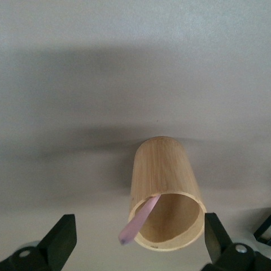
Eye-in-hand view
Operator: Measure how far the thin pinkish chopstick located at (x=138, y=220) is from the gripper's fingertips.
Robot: 14 mm
